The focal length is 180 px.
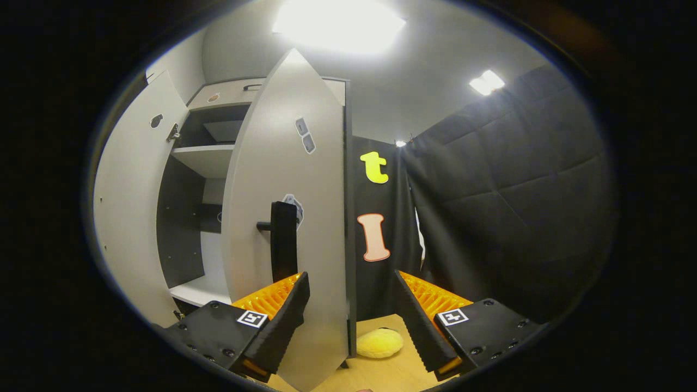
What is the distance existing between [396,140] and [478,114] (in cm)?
72.7

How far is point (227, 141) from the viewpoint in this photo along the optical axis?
50.1cm

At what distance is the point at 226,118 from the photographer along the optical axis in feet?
1.229

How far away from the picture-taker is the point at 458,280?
0.675 meters

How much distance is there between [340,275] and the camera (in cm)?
30.6

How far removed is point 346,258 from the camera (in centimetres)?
32.8

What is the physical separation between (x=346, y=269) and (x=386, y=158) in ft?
3.216

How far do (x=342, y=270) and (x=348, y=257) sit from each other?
0.111 ft

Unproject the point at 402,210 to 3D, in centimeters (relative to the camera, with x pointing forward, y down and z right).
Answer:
(102.7, 7.9, 32.4)

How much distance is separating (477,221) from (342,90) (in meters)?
0.820

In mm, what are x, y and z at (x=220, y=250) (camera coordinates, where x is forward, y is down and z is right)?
(452, 200, -443)

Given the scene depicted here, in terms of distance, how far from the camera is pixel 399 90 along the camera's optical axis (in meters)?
1.267

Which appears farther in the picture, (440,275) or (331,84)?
(440,275)

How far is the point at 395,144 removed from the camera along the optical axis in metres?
1.252

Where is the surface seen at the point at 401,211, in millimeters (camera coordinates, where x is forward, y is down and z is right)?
(1023, 83, 315)

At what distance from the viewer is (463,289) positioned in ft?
2.061

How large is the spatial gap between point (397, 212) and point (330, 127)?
80.4 cm

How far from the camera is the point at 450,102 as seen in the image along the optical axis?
1.235 m

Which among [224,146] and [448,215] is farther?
[448,215]

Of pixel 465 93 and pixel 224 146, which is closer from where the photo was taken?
pixel 224 146

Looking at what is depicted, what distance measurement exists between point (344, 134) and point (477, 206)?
702 millimetres

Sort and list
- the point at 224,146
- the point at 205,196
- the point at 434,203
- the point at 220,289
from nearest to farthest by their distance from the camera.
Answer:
the point at 224,146
the point at 220,289
the point at 205,196
the point at 434,203

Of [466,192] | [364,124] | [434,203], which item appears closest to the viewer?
[466,192]
